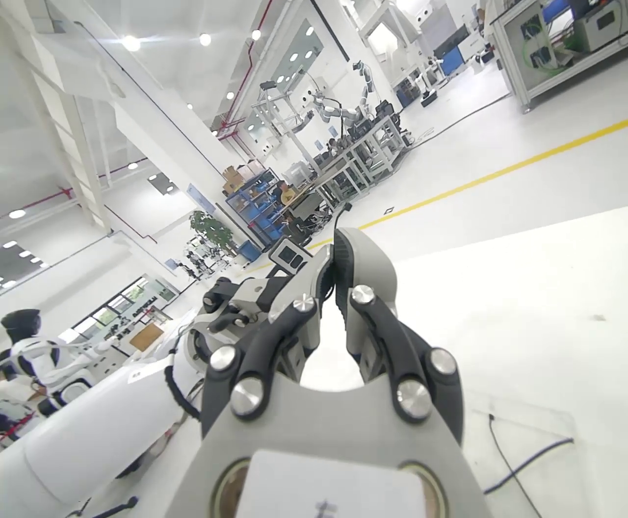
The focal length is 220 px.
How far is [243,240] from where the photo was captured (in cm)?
512.2

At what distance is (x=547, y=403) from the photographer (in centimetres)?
21.2

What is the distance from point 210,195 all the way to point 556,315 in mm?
5232

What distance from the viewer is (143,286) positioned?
5.83 meters

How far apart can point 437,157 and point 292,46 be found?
539.4cm

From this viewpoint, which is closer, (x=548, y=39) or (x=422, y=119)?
(x=548, y=39)

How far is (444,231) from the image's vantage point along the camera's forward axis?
1659mm

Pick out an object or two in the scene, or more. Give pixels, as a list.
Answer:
- clear flat sheet [530,417]
- thin black zip tie [347,207]

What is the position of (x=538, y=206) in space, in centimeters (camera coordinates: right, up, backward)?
(120.3, 21.0, -127.9)

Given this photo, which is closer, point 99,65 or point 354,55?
point 99,65

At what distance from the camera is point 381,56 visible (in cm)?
542.1

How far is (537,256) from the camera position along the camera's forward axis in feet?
1.11

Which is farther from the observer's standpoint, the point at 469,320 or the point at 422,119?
the point at 422,119

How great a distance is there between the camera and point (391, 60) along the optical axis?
541.5 centimetres

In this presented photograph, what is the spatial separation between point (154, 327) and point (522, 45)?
4524mm

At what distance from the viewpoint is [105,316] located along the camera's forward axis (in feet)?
17.06

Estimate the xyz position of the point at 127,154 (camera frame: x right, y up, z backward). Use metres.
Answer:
(-5.174, 2.205, -5.513)

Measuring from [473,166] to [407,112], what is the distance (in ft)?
14.96
